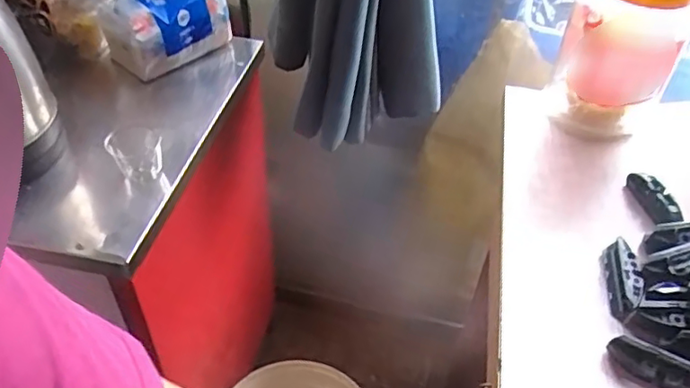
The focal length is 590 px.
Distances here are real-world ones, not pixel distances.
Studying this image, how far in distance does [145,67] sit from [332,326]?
74.5 centimetres

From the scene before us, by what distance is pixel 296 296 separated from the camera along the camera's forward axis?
133.3 cm

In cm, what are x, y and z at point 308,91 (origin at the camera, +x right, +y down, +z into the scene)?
(-5.0, -14.0, 80.8)

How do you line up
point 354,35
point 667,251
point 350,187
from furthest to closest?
1. point 350,187
2. point 354,35
3. point 667,251

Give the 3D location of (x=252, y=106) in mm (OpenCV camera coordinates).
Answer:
(-135, -128, 867)

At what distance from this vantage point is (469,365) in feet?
3.967

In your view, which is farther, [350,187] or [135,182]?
[350,187]

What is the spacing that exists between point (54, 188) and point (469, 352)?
87.2 centimetres

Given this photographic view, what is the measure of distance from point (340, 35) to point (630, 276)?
439 mm

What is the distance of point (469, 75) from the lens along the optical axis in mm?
1006

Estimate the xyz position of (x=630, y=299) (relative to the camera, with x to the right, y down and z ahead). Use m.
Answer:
(0.217, 0.080, 0.452)

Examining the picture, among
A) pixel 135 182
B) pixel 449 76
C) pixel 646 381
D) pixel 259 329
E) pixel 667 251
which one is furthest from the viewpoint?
pixel 259 329

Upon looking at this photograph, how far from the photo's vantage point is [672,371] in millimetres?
406

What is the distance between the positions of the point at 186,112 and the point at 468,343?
30.58 inches

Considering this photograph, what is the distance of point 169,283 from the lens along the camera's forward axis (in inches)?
28.76

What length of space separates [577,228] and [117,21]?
59.2cm

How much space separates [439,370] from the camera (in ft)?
3.996

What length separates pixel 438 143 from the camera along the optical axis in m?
1.121

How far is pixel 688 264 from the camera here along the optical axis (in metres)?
0.465

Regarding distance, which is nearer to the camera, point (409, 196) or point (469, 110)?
point (469, 110)

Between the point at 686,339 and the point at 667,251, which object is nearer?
the point at 686,339

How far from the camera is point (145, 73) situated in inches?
30.41
